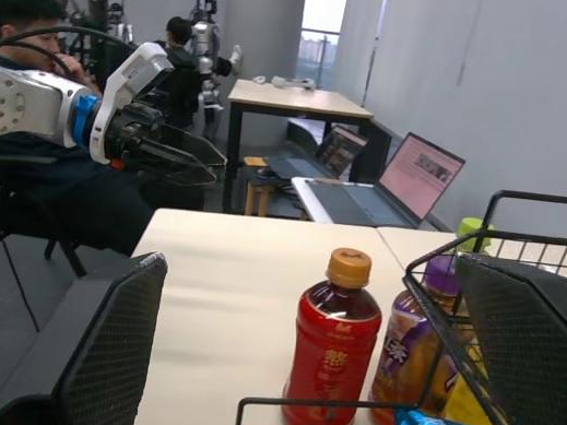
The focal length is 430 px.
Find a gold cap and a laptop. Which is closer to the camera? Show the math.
Gold cap: pixel (350, 264), depth ≈ 30.1 cm
Laptop: pixel (421, 172), depth ≈ 128.8 cm
Comparison: 30.1 < 128.8
Closer: gold cap
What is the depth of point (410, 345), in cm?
33.0
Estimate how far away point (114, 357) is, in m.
0.071
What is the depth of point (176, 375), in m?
0.378
